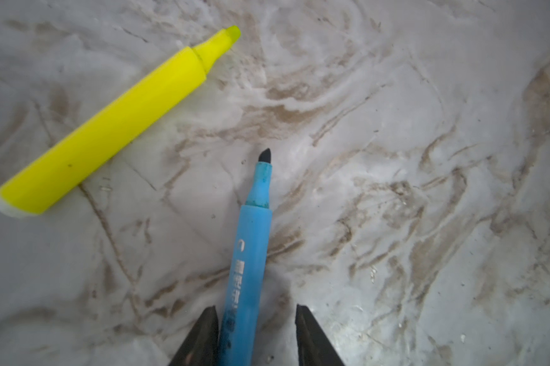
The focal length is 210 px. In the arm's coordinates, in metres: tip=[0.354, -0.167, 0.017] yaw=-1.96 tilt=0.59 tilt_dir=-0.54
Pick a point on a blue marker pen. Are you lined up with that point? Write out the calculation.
Blue marker pen: at (250, 250)
Where the gripper would land: (257, 323)
Offset right in the picture ≈ -0.004 m
Offset up in the picture ≈ 0.030 m
Picture right, in the arm's axes = (cos(yaw), sin(yaw)) = (cos(-1.96), sin(-1.96)) = (-0.379, -0.925)
Picture up, in the arm's axes = (-sin(yaw), cos(yaw)) = (0.925, -0.379)
Move = offset right × picture right + offset up × picture up = -0.004 × (-0.379, -0.925) + 0.030 × (0.925, -0.379) = (0.029, -0.008) m
Target = tip + move = (0.354, -0.167) + (0.029, -0.008) = (0.383, -0.175) m
Length of the move = √(0.029² + (-0.008)²) = 0.030 m
Lined up (within 0.02 m)? 0.030 ≥ 0.02, so no
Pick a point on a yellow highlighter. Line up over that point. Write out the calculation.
Yellow highlighter: at (106, 131)
Where the gripper would land: (257, 323)
Offset right in the picture ≈ -0.064 m
Offset up in the picture ≈ 0.077 m
Picture right, in the arm's axes = (cos(yaw), sin(yaw)) = (cos(-1.96), sin(-1.96)) = (-0.379, -0.925)
Picture up, in the arm's axes = (-sin(yaw), cos(yaw)) = (0.925, -0.379)
Move = offset right × picture right + offset up × picture up = -0.064 × (-0.379, -0.925) + 0.077 × (0.925, -0.379) = (0.095, 0.030) m
Target = tip + move = (0.354, -0.167) + (0.095, 0.030) = (0.449, -0.137) m
Length of the move = √(0.095² + 0.030²) = 0.100 m
Lined up already (within 0.02 m)? 0.100 ≥ 0.02, so no
